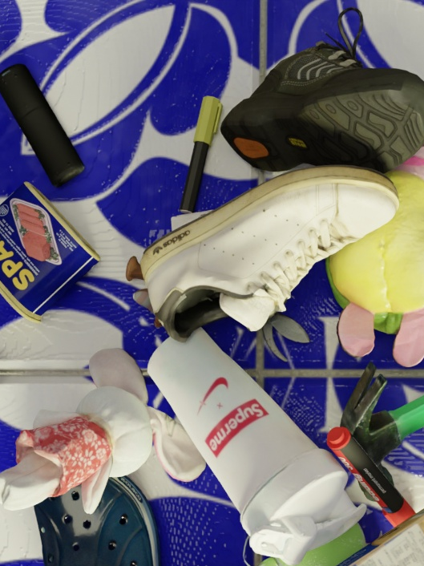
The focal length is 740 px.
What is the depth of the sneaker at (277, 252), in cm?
63.0
